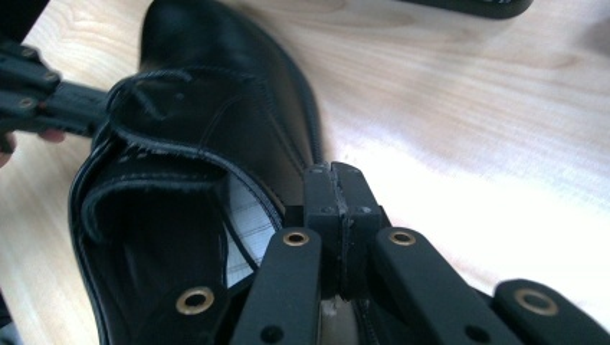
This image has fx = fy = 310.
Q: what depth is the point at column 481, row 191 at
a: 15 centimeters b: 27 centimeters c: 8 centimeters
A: a: 15 centimeters
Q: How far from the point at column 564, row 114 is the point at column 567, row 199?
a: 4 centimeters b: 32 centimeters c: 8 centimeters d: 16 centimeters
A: a: 4 centimeters
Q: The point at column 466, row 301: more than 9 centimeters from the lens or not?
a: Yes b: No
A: b: No
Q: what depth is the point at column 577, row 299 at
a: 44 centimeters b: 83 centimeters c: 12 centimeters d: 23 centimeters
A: c: 12 centimeters
